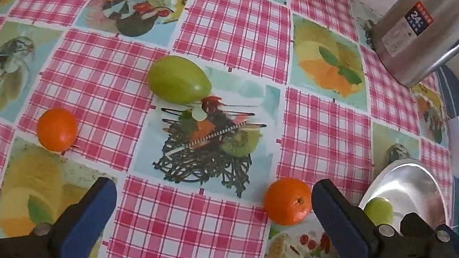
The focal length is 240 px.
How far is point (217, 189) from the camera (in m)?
0.185
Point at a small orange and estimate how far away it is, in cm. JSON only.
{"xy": [287, 196], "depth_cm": 16.1}
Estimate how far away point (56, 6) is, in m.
0.224
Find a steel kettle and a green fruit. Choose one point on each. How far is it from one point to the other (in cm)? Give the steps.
Steel kettle: at (403, 40), depth ≈ 24.4 cm
Green fruit: at (176, 80), depth ≈ 18.2 cm
Offset in the image plane ≈ 31.1 cm
Depth offset = 24.4 - 18.2 = 6.2 cm
Total distance = √(offset in the image plane² + depth offset²) = √(31.1² + 6.2²) = 31.7 cm
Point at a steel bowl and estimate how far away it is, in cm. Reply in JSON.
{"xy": [407, 184], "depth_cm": 20.8}
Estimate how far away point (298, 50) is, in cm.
25.5
